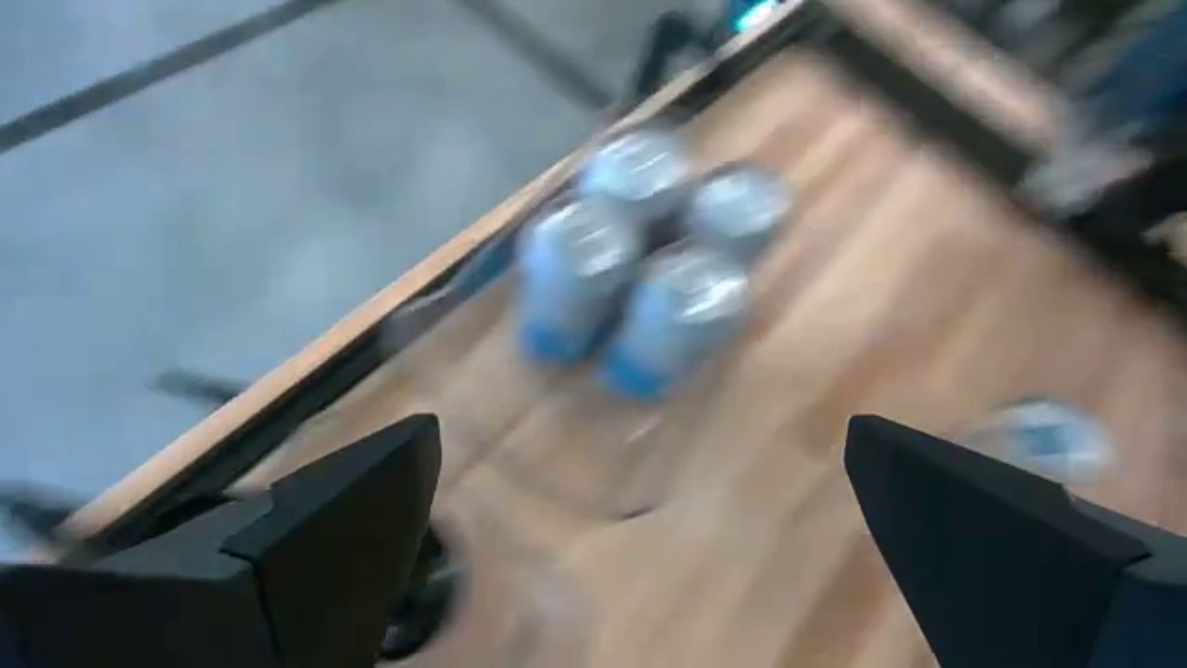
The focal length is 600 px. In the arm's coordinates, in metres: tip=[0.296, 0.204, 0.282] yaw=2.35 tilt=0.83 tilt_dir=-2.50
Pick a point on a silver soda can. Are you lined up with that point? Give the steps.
Silver soda can: pixel (579, 240)
Spot straight below the gripper: (547, 583)
Gap right in the picture: about 0.002 m
Gap up in the picture: about 0.160 m
Picture right, in the arm's axes = (cos(yaw), sin(yaw)) = (cos(2.35), sin(2.35)) = (-0.703, 0.711)
Picture up, in the arm's axes = (-sin(yaw), cos(yaw)) = (-0.711, -0.703)
Move = gap right * picture right + gap up * picture up = 0.002 * (-0.703, 0.711) + 0.160 * (-0.711, -0.703) = (-0.115, -0.111) m
New position = tip + move = (0.296, 0.204) + (-0.115, -0.111) = (0.181, 0.093) m
Length of the move = sqrt((-0.115)^2 + (-0.111)^2) = 0.160 m
Lined up (within 0.02 m)? 0.160 >= 0.02, so no
